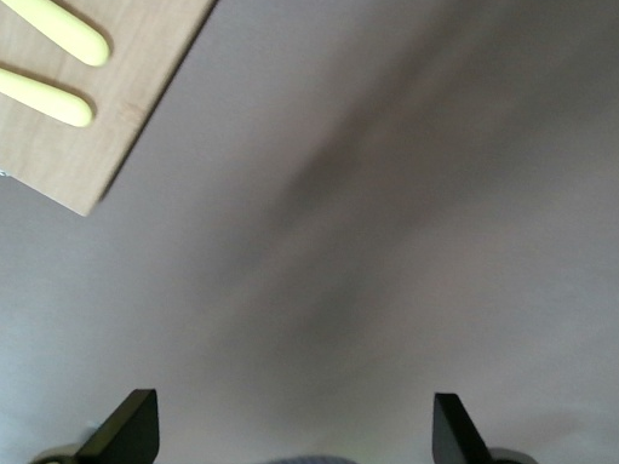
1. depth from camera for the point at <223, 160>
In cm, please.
approx. 33.9 centimeters
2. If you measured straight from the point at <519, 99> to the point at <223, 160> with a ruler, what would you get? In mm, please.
approx. 202 millimeters
